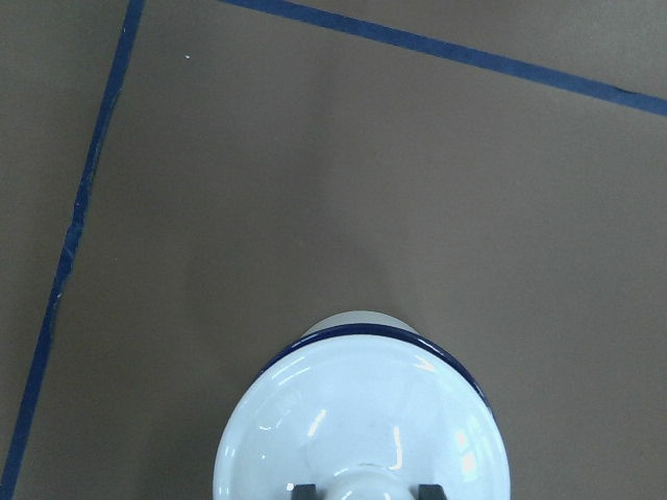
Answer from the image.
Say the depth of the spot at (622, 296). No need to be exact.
29cm

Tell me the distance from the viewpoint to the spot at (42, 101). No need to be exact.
30cm

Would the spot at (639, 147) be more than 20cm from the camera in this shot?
Yes

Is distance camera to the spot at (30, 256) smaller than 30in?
Yes

